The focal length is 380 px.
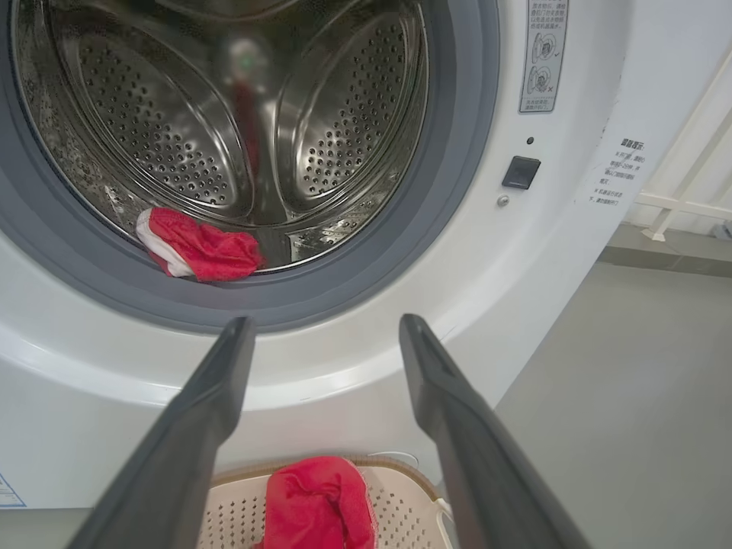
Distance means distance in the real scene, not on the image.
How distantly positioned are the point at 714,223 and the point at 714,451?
1.083m

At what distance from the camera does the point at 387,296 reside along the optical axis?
315 millimetres

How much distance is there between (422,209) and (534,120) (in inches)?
3.52

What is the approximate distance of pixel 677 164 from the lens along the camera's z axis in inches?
48.98

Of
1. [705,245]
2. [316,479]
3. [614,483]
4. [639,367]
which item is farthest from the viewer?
[705,245]

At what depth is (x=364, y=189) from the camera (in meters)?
0.320

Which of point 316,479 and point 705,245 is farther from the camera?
point 705,245

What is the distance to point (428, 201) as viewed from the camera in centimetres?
26.8

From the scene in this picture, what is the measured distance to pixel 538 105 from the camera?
0.243m

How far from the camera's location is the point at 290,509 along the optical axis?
34.4 centimetres

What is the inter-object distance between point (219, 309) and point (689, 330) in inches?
48.24

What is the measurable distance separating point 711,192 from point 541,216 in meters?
1.469

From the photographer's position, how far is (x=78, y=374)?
10.72 inches

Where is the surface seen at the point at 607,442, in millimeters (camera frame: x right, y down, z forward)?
(415, 291, 684)

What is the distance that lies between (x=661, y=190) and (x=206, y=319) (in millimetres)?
1530

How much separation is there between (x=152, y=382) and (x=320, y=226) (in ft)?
0.663

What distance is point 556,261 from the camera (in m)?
0.305

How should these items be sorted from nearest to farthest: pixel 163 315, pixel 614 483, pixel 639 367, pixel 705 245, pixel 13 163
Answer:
pixel 13 163 < pixel 163 315 < pixel 614 483 < pixel 639 367 < pixel 705 245

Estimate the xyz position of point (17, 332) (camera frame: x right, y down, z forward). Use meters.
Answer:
(-0.257, 0.043, 0.243)

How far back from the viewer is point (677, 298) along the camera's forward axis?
1166mm

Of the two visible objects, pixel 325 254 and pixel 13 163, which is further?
pixel 325 254

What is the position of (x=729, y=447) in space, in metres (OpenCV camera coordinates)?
(0.680, 0.324, 0.741)

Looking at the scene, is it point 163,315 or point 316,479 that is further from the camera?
point 316,479
